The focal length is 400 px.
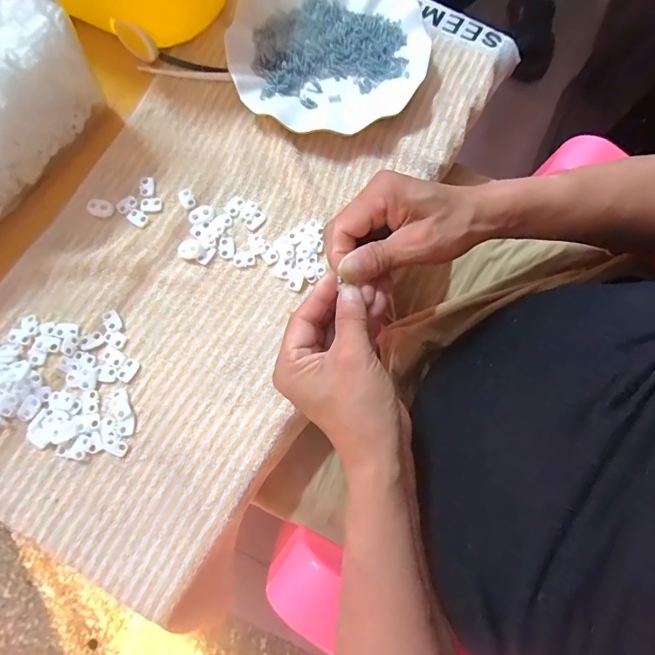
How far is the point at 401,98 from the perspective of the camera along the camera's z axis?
0.366m

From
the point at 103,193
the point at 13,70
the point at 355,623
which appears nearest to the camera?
the point at 355,623

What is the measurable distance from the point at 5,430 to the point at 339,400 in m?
0.272

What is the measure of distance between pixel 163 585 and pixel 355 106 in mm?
430

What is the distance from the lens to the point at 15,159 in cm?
32.5

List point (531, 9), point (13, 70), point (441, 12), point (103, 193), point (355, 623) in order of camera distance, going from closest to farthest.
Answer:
point (355, 623) → point (13, 70) → point (103, 193) → point (441, 12) → point (531, 9)

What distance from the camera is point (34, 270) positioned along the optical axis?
34.5 cm

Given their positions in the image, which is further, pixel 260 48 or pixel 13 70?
pixel 260 48

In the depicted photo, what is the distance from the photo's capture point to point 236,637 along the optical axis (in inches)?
28.75

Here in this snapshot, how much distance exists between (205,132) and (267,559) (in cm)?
72.7

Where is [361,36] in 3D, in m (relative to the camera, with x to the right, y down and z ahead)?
(0.032, -0.279, 0.386)

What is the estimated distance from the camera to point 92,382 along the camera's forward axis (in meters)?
0.324

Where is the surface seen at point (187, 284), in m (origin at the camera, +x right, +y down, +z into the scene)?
(-0.120, -0.037, 0.344)

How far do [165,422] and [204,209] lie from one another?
7.22 inches

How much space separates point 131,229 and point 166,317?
0.087 metres

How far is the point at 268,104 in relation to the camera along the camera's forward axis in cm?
36.5

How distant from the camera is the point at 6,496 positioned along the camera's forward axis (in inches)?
12.23

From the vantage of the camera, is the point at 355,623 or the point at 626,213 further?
the point at 626,213

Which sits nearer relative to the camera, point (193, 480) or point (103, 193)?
point (193, 480)

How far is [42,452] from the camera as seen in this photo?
31.7 cm

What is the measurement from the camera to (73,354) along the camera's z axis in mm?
329

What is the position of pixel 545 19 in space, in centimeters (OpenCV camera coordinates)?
(80.4, -113.4, 148.2)

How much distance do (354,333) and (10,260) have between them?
331 millimetres
